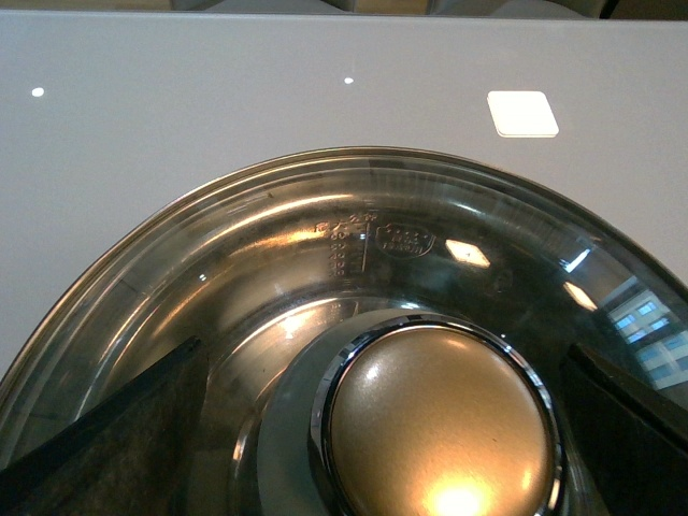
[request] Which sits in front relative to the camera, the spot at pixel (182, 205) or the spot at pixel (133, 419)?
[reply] The spot at pixel (133, 419), it seems.
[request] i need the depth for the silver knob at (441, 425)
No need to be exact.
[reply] Roughly 75 millimeters from the viewpoint.
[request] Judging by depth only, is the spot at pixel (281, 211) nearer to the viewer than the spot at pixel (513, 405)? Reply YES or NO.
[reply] NO
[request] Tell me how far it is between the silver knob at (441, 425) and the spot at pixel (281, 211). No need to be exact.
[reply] The distance is about 117 millimeters.
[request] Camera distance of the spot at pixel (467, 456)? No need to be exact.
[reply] It's roughly 73 millimeters from the lens.
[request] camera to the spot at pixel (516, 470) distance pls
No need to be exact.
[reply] About 73 millimeters.
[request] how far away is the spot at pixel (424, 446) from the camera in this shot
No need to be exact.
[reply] Depth: 73 millimeters.
